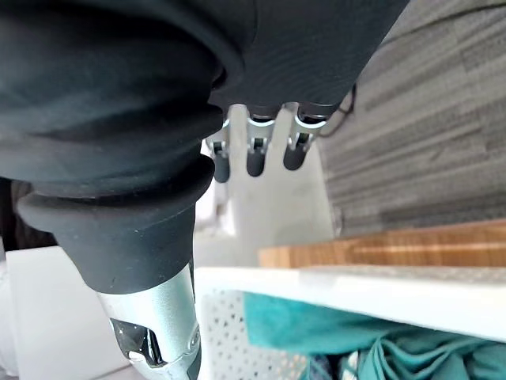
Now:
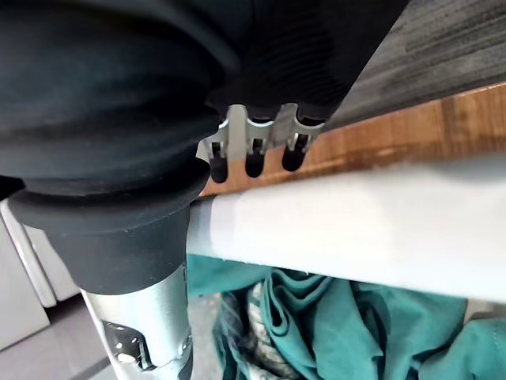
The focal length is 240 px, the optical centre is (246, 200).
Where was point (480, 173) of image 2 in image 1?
out of view
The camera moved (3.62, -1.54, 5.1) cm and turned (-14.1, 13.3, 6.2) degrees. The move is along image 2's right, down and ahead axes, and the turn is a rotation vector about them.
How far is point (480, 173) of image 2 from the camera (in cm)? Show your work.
Same point in image 1: out of view, so can't triangulate
Estimated depth: about 5.2 cm
